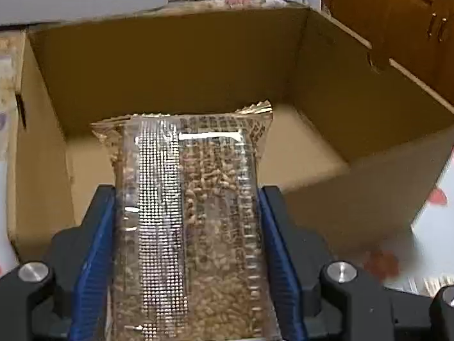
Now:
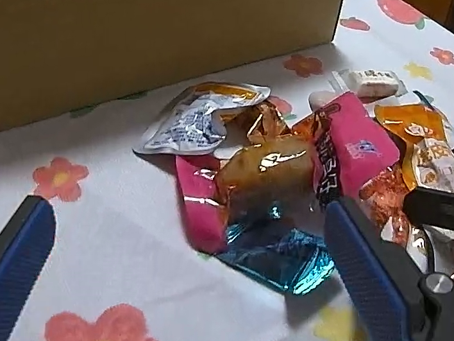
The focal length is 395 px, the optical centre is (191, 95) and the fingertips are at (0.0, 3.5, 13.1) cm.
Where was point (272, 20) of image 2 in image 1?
[360, 224]
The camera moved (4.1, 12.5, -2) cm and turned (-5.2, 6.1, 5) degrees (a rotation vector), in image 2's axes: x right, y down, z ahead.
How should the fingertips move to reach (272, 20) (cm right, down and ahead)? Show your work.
Match in image 1: (360, 224)
Lens distortion: too large to triangulate
Estimated depth: about 30.1 cm
Right of the camera: about 6.4 cm
Down from the camera: about -5.9 cm
From the fingertips = (right, down, depth) - fingertips = (6.4, -5.9, 30.1) - (0.0, 3.5, 13.1) = (6.4, -9.4, 17.0) cm
Between the fingers? no
